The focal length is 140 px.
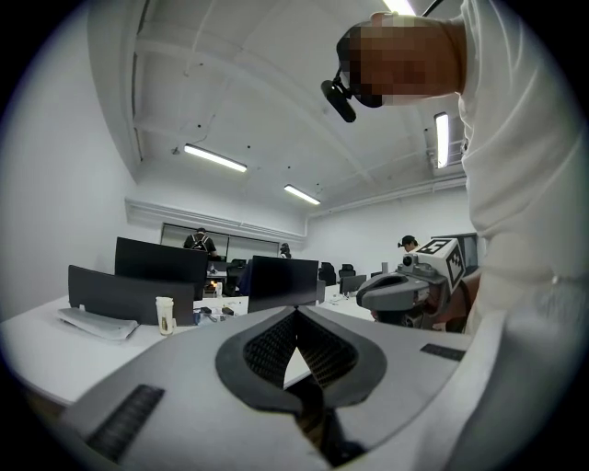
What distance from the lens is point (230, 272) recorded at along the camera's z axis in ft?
8.943

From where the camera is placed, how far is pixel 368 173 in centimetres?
314.7

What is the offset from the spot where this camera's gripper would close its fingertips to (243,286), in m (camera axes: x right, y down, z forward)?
(-0.628, 0.543, 1.438)

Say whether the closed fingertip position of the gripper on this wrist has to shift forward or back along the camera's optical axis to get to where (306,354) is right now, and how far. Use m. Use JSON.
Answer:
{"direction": "back", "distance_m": 0.029}

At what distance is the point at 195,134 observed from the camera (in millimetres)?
2075

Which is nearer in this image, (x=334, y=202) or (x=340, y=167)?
(x=340, y=167)

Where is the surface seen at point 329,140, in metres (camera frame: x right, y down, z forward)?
(0.648, -1.823, 2.279)

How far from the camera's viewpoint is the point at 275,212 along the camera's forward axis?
439.8 cm

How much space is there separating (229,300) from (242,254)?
2.964 metres

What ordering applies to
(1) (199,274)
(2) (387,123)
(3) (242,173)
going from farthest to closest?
1. (3) (242,173)
2. (2) (387,123)
3. (1) (199,274)

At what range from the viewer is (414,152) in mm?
2023

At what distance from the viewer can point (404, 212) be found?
290.2cm

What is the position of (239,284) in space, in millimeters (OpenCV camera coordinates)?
(-661, 571, 1535)

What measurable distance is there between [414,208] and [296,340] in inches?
156.90

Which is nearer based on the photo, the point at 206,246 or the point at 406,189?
the point at 206,246

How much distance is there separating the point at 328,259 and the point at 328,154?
2.917m

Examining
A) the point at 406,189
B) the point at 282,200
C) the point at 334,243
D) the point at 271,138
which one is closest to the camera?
the point at 271,138

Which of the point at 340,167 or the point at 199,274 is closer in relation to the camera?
the point at 199,274

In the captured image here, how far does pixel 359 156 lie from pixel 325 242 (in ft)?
8.626

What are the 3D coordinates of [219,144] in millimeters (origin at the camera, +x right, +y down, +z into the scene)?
(-1629, -1973, 2447)

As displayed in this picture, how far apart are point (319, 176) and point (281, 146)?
1.346 meters

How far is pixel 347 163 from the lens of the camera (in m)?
2.964

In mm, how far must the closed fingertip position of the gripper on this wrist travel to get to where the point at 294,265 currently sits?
906

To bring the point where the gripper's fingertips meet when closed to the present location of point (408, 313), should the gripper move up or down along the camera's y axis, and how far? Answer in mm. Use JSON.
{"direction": "down", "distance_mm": 71}

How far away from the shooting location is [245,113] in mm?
1837

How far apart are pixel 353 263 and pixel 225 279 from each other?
3404mm

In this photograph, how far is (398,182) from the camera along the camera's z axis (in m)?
3.006
